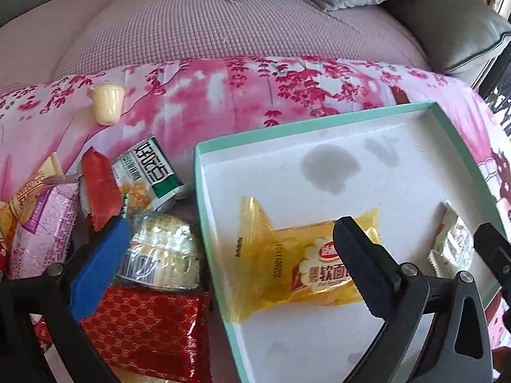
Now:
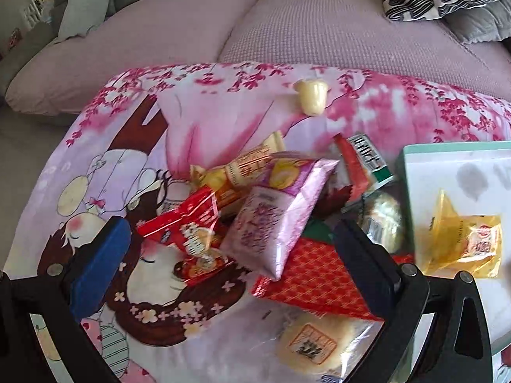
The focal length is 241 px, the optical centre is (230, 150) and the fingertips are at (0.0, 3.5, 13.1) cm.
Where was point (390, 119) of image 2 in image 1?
[201, 110]
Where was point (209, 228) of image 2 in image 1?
out of view
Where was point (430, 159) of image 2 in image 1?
[247, 153]
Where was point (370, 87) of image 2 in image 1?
[182, 77]
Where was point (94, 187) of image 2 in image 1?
out of view
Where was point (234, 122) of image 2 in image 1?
[37, 147]
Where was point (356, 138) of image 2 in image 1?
[140, 145]
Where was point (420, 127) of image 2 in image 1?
[245, 113]
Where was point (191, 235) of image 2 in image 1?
out of view
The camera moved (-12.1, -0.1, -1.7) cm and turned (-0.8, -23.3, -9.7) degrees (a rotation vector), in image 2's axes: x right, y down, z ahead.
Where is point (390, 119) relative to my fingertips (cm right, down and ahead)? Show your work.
In image 1: (201, 110)
Lens distortion: too large to triangulate
Depth by eye: about 24.5 cm
Right of the camera: about 19.5 cm
Down from the camera: about -3.7 cm
From the fingertips = (right, down, depth) - fingertips = (19.5, -3.7, 24.5) - (0.0, 3.5, 13.1) = (19.5, -7.2, 11.4) cm
Is that point where the fingertips would close? no
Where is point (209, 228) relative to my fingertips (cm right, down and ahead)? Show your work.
In image 1: out of view, so can't triangulate
Depth by eye: about 18.3 cm
Right of the camera: about -1.6 cm
Down from the camera: about 6.2 cm
From the fingertips = (right, down, depth) - fingertips = (-1.6, 6.2, 18.3) - (0.0, 3.5, 13.1) = (-1.6, 2.7, 5.2) cm
Is that point where the fingertips would close? no
